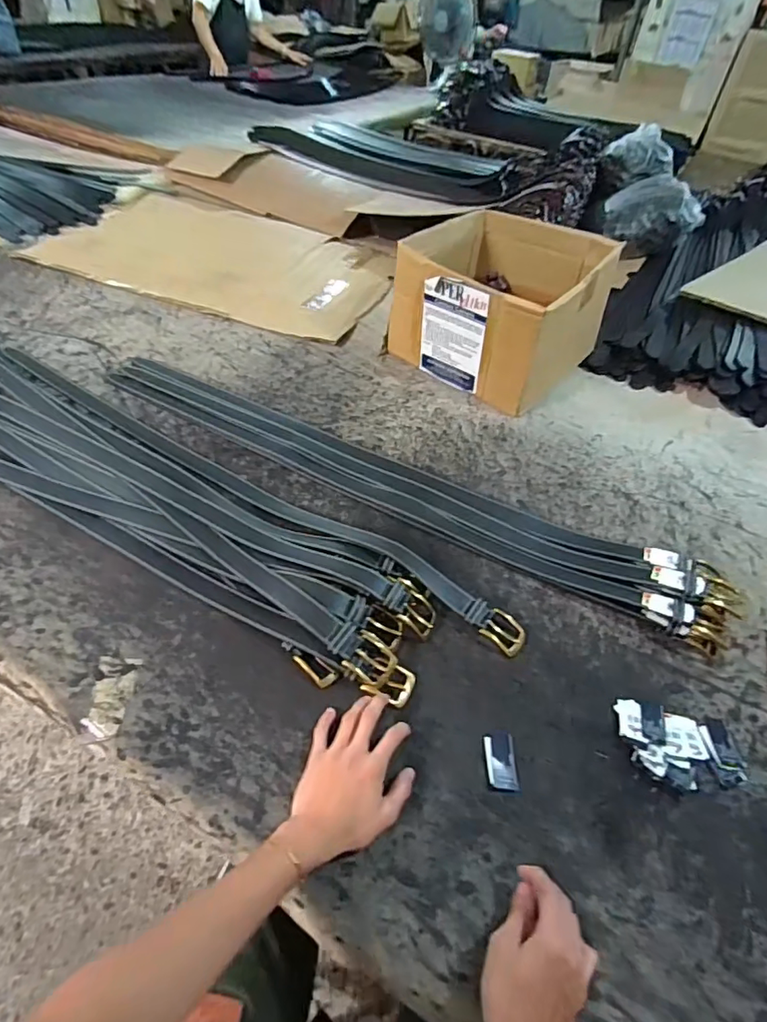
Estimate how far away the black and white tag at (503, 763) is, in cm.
59.8
